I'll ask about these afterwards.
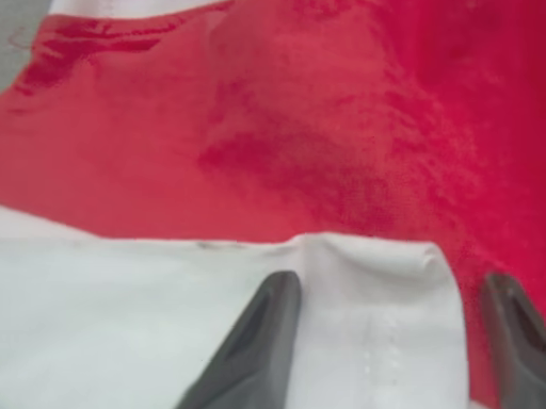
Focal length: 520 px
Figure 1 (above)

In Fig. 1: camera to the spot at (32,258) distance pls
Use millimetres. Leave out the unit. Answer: 124
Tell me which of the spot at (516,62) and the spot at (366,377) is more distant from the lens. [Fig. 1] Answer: spot at (516,62)
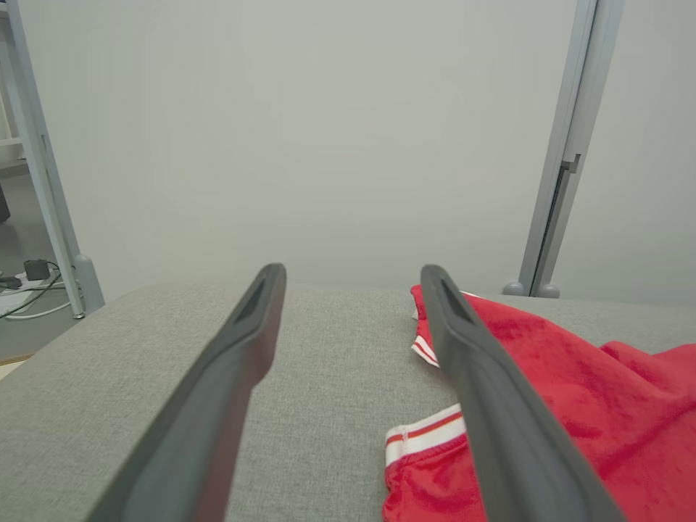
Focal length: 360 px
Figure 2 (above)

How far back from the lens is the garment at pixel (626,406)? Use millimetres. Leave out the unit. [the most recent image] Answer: 220
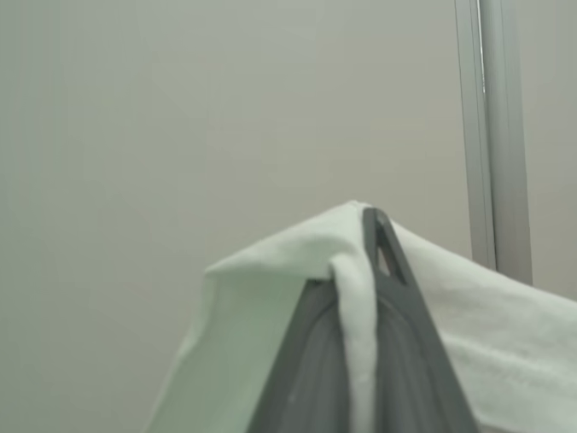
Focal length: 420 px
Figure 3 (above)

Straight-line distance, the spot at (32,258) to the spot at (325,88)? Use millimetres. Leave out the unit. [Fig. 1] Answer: 72
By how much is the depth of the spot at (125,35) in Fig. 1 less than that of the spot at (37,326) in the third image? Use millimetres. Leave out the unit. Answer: 257
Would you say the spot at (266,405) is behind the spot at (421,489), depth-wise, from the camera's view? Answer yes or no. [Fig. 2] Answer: yes
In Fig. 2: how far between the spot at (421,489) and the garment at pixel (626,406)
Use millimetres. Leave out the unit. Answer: 143
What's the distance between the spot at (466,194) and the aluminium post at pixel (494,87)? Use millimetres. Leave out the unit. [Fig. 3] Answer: 125
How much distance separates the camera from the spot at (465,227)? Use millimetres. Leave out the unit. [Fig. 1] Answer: 108
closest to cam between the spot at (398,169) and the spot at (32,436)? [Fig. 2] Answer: spot at (32,436)
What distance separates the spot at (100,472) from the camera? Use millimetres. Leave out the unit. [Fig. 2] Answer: 231
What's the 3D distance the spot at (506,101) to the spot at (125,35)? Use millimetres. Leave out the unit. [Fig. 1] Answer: 114
